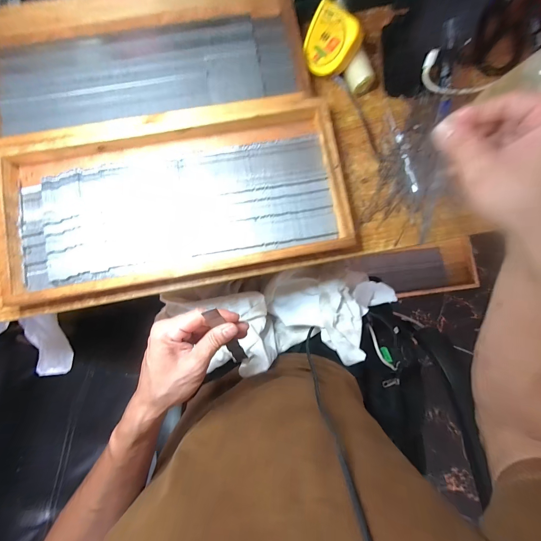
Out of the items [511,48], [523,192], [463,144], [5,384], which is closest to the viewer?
[523,192]

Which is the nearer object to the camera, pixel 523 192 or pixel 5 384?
pixel 523 192

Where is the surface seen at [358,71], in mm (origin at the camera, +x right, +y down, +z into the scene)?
(116, -269, 355)

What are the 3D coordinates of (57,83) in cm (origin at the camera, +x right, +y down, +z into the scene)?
(-29.7, -26.1, 34.0)

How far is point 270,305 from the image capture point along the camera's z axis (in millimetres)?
546

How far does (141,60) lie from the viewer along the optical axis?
0.354m

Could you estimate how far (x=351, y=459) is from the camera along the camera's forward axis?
275 mm

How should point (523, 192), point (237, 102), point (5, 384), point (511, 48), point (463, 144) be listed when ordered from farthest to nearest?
1. point (5, 384)
2. point (511, 48)
3. point (237, 102)
4. point (463, 144)
5. point (523, 192)

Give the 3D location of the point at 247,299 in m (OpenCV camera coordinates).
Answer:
(-0.043, 0.050, 0.488)

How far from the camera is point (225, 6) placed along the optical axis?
1.194 feet

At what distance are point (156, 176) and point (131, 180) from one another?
0.034 meters

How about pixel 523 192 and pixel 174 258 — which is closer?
pixel 523 192

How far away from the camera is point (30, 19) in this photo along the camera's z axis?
1.070 feet

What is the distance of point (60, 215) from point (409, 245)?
46.7cm

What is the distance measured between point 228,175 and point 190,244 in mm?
106

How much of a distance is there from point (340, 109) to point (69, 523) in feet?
1.970

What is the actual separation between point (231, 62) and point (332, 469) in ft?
1.609

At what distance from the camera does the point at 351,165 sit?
0.374 m

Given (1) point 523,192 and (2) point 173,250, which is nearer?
(1) point 523,192

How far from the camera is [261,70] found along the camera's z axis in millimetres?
362

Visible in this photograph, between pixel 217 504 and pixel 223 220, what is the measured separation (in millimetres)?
282

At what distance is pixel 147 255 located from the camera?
1.124ft

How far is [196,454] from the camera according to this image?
0.921 feet
